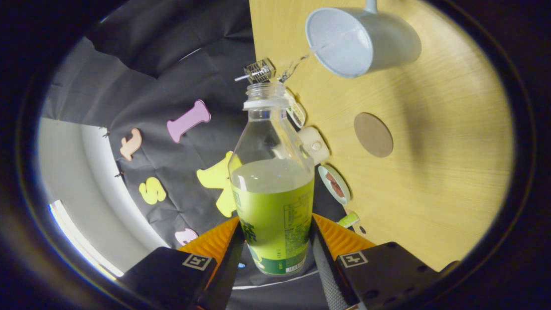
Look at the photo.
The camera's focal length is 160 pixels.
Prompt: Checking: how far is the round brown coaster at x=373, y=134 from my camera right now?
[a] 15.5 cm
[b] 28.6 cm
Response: b

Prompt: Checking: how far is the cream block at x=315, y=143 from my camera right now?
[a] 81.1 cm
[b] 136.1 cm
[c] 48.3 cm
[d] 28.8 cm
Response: c

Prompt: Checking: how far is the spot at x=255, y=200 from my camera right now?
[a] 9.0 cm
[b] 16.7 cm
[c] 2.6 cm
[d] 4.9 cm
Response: a

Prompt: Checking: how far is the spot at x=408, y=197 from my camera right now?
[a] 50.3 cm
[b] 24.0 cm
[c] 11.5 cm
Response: b

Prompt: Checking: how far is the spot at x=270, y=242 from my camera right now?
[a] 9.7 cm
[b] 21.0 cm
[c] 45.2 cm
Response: a

